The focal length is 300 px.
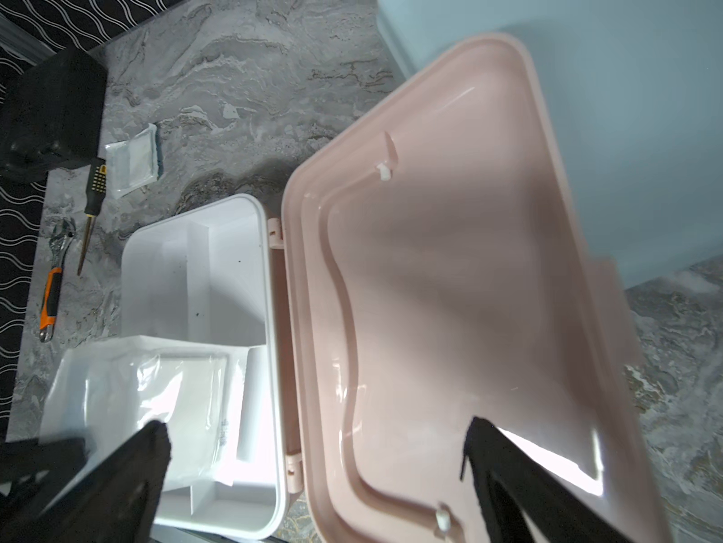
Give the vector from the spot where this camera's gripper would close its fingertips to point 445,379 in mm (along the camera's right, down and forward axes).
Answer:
(55, 4, 74)

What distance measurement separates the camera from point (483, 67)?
5.96 inches

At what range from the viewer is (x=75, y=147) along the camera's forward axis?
1.534ft

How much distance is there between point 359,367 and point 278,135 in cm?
30.9

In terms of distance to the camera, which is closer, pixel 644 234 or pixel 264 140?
pixel 644 234

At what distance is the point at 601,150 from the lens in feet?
0.47

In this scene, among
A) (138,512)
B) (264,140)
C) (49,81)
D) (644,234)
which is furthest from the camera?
(49,81)

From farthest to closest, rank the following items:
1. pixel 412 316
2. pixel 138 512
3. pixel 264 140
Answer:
1. pixel 264 140
2. pixel 412 316
3. pixel 138 512

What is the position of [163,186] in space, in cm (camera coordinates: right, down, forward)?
(-30.4, -12.1, 42.7)

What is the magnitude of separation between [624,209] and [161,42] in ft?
2.18

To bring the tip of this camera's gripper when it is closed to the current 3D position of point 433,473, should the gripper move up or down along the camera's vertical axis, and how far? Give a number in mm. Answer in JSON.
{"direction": "down", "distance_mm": 53}

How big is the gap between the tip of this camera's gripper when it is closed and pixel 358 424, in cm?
10.8

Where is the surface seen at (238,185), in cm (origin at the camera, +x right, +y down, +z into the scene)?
(-16.6, -10.8, 38.8)

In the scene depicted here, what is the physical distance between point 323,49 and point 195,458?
437mm

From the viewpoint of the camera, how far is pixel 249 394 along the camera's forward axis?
0.737 ft

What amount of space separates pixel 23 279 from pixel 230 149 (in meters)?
0.56

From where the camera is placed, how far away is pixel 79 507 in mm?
57

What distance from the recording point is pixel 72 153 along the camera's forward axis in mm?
463

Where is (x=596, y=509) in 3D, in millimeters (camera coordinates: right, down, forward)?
(86, 82, 127)

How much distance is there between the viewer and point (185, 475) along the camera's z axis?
0.673ft

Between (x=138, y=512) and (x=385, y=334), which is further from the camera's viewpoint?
(x=385, y=334)

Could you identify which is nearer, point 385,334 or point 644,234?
point 644,234

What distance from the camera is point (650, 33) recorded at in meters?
0.14

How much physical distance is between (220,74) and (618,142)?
19.08 inches

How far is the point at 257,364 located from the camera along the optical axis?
0.737 ft

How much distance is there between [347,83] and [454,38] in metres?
0.23

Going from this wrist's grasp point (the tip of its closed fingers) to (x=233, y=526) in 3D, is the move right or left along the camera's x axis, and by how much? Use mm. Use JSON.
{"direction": "left", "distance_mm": 71}
